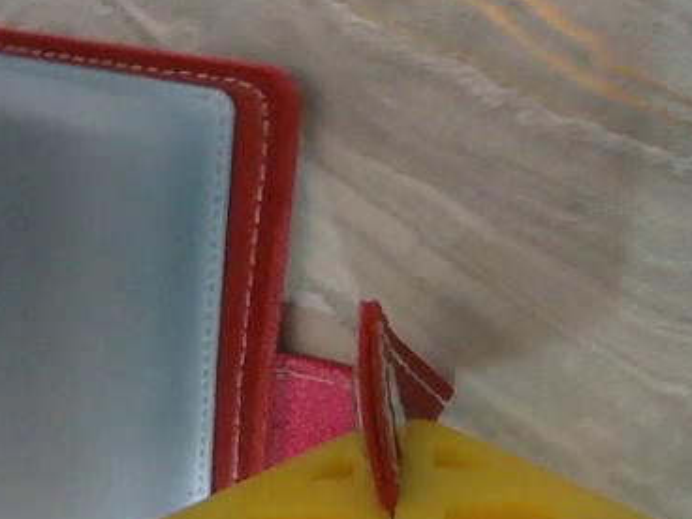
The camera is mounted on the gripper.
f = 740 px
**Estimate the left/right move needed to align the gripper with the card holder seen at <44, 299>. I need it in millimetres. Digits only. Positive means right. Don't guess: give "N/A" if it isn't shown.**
-52

